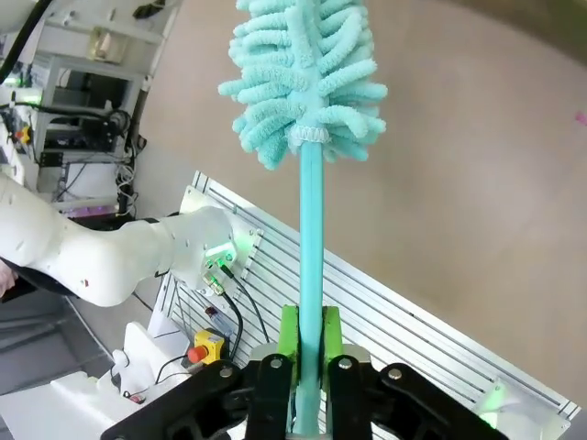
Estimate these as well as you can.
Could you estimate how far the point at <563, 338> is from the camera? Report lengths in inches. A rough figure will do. Roughly 12 inches
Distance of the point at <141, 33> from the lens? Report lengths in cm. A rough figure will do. Roughly 199 centimeters
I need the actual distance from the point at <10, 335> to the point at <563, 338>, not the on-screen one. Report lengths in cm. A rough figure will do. Roughly 397 centimeters
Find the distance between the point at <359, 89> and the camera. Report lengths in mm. Roughly 123 millimeters
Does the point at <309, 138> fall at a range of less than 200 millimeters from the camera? Yes
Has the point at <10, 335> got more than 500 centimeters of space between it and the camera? No
